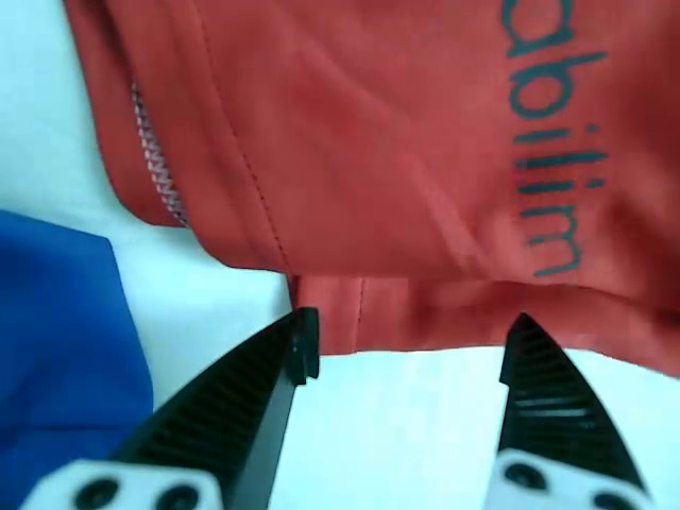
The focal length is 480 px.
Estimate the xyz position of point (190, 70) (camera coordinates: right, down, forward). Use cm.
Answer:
(-3.5, -4.4, 11.5)

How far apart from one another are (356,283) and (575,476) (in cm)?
7.7

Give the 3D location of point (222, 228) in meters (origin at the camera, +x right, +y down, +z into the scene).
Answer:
(-0.031, -0.007, 0.125)

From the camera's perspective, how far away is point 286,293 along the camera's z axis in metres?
0.14

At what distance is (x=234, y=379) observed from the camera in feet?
0.33

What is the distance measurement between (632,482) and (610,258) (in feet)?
0.24

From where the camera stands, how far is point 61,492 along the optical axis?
0.07 meters

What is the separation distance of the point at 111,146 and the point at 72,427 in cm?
8.5

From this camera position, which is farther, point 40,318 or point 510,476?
point 40,318

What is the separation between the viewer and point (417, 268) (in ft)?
0.43

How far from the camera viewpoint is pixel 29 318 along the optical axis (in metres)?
0.13

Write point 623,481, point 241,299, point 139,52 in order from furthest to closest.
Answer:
point 241,299
point 139,52
point 623,481

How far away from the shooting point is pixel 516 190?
0.12 m

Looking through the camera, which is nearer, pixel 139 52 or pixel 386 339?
pixel 139 52

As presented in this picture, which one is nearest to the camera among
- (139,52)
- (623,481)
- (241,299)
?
(623,481)

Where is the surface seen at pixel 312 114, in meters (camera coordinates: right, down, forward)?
(-0.007, -0.035, 0.118)

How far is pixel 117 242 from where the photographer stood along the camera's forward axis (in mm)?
134

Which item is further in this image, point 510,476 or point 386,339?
point 386,339

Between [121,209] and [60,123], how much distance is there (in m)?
0.03

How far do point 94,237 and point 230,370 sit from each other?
0.190 feet

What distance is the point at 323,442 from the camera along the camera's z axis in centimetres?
16.6

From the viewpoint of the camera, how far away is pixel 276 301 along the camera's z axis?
14.3cm

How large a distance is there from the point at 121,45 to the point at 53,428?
10.9 cm
